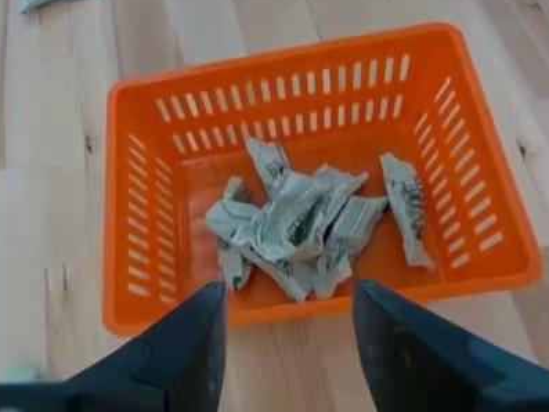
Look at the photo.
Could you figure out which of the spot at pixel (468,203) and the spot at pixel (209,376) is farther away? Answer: the spot at pixel (468,203)
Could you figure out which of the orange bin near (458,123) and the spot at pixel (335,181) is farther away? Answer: the spot at pixel (335,181)
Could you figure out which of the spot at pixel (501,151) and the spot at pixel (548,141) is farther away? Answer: the spot at pixel (548,141)
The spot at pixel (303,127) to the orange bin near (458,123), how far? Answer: about 7.5 centimetres
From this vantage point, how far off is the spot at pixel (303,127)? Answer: about 23.2 centimetres
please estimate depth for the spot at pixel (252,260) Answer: about 20.3 centimetres
